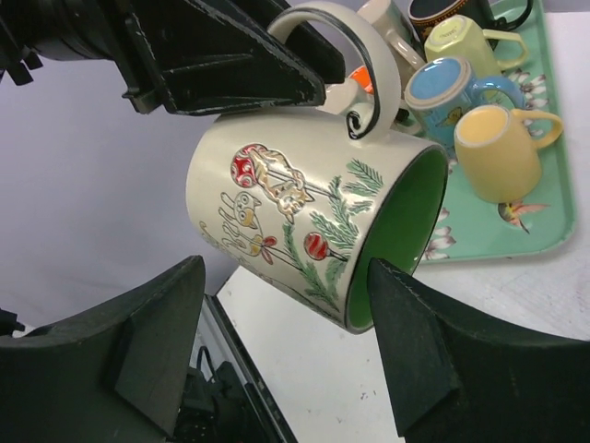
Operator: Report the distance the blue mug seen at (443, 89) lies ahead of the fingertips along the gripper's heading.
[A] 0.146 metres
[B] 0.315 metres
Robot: [B] 0.315 metres
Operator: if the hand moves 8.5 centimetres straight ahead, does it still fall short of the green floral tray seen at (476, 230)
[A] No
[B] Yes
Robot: [B] Yes
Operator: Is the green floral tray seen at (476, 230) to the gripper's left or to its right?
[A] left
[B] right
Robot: [B] right
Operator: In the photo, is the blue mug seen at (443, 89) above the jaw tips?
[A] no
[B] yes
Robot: [B] yes
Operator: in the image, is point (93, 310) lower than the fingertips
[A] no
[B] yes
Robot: [B] yes
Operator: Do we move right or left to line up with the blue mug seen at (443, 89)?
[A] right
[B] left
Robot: [A] right
